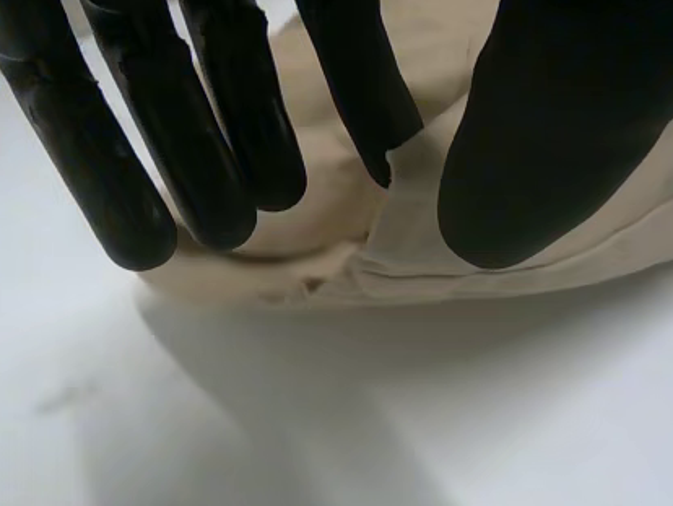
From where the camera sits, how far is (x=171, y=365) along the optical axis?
0.859 feet

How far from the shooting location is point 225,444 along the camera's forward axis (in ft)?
0.733

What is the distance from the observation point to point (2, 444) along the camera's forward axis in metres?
0.249

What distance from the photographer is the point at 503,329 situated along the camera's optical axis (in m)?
0.235

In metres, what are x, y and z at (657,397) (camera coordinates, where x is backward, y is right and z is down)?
(-0.199, 0.099, 0.045)

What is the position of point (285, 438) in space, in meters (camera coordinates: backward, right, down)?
(-0.220, -0.018, 0.064)

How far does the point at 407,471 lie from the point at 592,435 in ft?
0.187

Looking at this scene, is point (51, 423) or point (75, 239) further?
point (75, 239)

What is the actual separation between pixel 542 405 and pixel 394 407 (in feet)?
0.158

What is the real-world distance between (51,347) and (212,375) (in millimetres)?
90

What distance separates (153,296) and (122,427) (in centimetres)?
7.5

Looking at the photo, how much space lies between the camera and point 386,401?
0.729 ft

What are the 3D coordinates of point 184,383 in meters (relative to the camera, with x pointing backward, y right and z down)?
(-0.252, -0.061, 0.052)

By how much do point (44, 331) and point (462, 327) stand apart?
197 mm

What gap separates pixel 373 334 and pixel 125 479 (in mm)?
105

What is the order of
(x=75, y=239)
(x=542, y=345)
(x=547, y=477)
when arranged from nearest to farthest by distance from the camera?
(x=547, y=477)
(x=542, y=345)
(x=75, y=239)

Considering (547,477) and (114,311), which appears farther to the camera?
(114,311)

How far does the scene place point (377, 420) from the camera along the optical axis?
0.710 ft

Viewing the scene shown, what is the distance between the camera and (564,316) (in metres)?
0.233

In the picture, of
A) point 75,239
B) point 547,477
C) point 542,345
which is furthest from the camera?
point 75,239

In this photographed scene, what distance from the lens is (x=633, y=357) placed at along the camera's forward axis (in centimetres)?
21.3

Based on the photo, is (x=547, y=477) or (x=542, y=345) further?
(x=542, y=345)

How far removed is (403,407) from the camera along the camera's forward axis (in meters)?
0.218
